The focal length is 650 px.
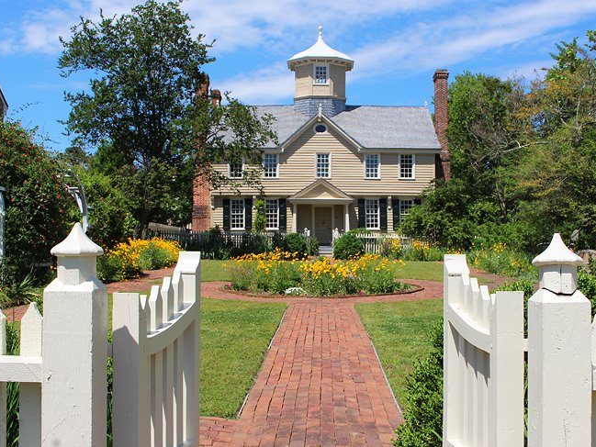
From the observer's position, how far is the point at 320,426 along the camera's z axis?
5641mm

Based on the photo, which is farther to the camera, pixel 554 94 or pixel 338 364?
pixel 554 94

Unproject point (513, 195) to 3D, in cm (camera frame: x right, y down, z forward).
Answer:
(991, -127, 2984)

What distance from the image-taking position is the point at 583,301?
2.44 meters

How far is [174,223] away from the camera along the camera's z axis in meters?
60.2

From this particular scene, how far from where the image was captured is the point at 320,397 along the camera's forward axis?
21.5 ft

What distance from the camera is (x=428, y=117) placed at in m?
38.4

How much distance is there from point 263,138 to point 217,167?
7.19 m

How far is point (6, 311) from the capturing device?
1239cm

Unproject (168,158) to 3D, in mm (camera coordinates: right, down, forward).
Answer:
(-6016, -3032, 30601)

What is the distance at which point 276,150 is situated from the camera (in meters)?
35.8

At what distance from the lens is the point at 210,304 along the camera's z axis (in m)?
13.6

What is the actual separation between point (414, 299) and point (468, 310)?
1134 centimetres

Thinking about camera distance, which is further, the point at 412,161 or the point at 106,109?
the point at 412,161

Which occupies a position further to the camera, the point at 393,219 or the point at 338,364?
the point at 393,219

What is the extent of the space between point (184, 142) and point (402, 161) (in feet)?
42.6

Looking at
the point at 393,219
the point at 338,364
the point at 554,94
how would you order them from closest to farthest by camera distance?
1. the point at 338,364
2. the point at 554,94
3. the point at 393,219

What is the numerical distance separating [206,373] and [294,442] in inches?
96.7

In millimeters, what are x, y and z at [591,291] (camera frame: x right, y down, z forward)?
(2690, 622, 5935)

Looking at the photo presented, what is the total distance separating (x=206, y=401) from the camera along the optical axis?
630 cm

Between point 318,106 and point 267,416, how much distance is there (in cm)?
3374

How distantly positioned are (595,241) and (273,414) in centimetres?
1769

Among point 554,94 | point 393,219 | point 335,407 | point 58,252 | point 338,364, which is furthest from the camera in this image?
point 393,219
